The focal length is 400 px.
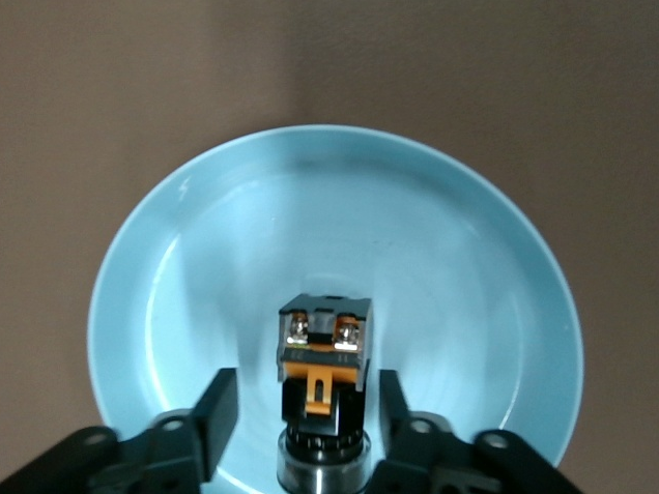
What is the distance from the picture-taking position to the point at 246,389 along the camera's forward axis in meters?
0.17

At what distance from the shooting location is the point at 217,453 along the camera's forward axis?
133 millimetres

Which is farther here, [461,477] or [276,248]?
[276,248]

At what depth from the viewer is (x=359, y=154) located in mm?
141

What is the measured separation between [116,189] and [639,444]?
0.24 meters

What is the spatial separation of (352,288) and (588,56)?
115mm

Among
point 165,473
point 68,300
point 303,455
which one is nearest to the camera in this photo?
point 165,473

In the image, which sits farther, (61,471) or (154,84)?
(154,84)

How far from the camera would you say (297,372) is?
130mm

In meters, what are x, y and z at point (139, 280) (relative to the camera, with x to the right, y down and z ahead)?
(-0.076, 0.013, 0.159)

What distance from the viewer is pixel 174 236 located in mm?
156

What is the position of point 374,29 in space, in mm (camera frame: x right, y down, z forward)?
(16, -77, 142)

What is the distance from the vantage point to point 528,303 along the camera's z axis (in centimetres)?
14.4

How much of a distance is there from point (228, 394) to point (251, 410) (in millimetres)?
33

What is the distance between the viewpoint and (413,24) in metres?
0.14

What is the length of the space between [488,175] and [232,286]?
107 millimetres

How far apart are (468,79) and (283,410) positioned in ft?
0.43

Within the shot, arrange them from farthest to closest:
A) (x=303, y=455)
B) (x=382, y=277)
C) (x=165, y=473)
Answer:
(x=382, y=277) → (x=303, y=455) → (x=165, y=473)

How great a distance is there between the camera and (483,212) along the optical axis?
0.452ft

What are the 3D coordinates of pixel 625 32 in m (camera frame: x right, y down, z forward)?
(0.099, -0.072, 0.134)

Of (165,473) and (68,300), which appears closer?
(165,473)

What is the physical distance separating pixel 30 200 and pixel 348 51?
14.5cm

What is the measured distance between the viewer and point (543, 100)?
0.14m
